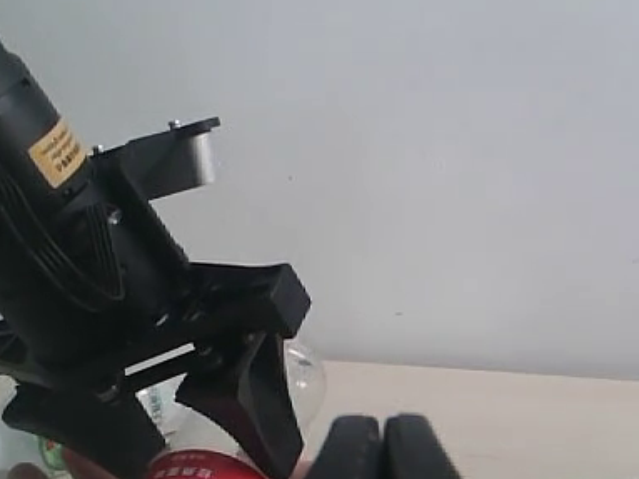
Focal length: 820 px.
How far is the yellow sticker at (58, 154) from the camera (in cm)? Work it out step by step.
Actual size ≈ 1.5 cm
Edge pixels: (44, 137), (74, 173)
Size in the image = sqrt((74 - 44)^2 + (173 - 137)^2) = 47 px
Depth = focal length * actual size / size in the image = 820 * 1.5 / 47 = 26.2 cm
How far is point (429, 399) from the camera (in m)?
0.659
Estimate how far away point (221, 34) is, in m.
0.656
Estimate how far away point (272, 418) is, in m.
0.316
